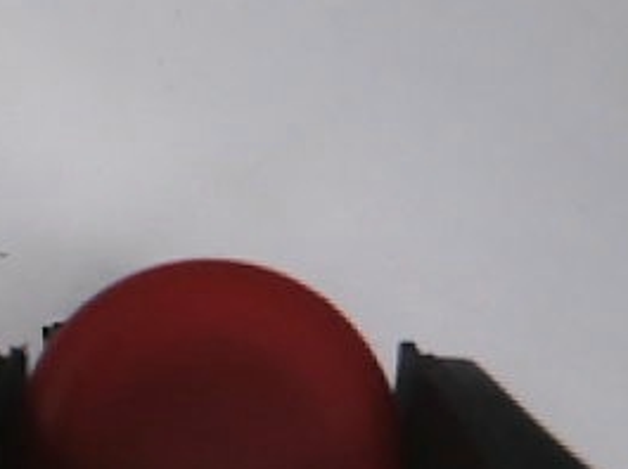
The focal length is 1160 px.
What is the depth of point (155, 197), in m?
0.20
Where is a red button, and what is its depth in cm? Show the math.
Pixel: (214, 437)
Endpoints: (27, 467), (399, 467)
Size in pixels = 399 - 27 = 372 px
True size ≈ 3.6 cm
Distance = focal length · true size / size in pixels = 1160 · 3.6 / 372 = 11.2 cm
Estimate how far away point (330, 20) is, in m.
0.21
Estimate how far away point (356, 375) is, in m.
0.12
